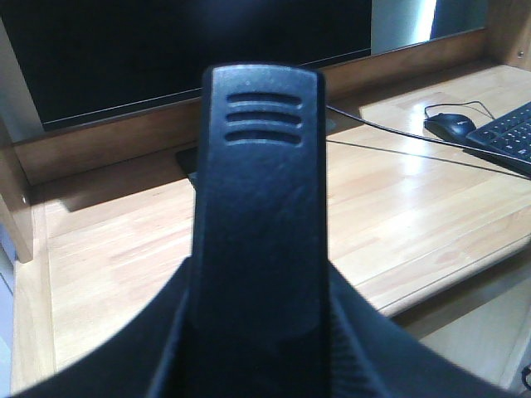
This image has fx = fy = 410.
Out of the mouse and the bench, which one is the farther away?
A) the mouse
B) the bench
A)
Estimate the physical length of the mouse from the picture.
A) 60 mm
B) 89 mm
B)
The mouse and the bench: distance?
A) 245 mm
B) 344 mm
A)
